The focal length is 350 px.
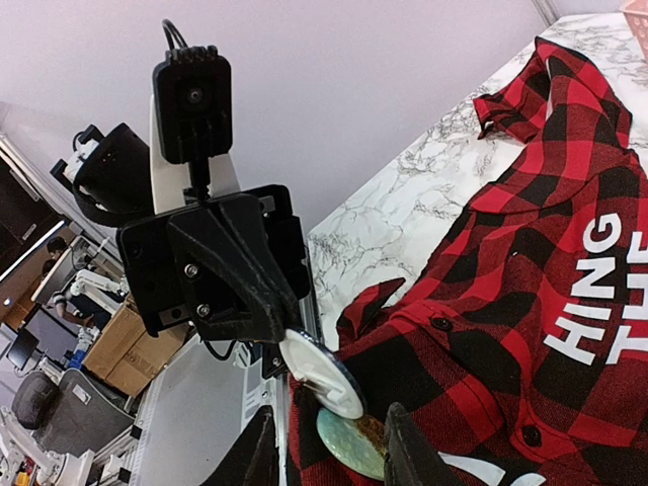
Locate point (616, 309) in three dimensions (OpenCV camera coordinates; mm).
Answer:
(181, 42, 160)

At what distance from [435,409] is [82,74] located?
2.407 ft

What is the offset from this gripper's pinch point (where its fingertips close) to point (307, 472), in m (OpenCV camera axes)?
(-0.008, 0.030, 0.012)

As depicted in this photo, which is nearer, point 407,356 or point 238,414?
point 407,356

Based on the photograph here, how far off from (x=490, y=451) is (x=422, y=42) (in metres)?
0.622

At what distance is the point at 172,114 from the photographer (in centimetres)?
13.7

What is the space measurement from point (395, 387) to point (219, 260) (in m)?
0.104

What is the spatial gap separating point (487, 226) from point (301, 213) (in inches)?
15.96

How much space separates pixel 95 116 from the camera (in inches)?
20.92

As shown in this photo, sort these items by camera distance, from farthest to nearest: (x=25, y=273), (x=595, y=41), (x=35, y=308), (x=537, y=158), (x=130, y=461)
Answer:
(x=25, y=273) → (x=35, y=308) → (x=130, y=461) → (x=595, y=41) → (x=537, y=158)

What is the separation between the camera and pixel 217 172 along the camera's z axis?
0.181m

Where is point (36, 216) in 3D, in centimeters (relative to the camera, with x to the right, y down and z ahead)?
(-74.2, -6.6, 67.2)

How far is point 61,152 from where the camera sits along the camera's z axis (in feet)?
1.789

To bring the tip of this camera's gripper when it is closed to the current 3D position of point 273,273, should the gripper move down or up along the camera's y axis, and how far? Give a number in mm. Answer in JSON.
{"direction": "up", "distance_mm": 41}

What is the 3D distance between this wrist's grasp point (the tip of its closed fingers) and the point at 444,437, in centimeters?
8.4

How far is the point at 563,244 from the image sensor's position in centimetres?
22.0

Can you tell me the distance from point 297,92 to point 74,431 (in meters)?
1.647

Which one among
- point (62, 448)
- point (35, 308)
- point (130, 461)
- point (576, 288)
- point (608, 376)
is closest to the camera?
point (608, 376)

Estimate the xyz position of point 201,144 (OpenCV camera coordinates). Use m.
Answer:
(-0.058, -0.046, 0.151)

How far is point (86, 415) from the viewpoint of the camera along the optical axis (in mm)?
1161

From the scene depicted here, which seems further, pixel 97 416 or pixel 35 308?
pixel 35 308

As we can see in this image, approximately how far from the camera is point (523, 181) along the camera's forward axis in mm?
302

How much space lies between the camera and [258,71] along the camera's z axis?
53.3cm

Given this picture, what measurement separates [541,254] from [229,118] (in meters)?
0.236

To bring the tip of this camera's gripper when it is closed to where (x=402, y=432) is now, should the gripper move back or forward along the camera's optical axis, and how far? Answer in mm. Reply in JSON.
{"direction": "back", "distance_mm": 19}

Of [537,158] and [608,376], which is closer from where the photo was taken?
[608,376]

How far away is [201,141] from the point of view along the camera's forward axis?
0.150 meters
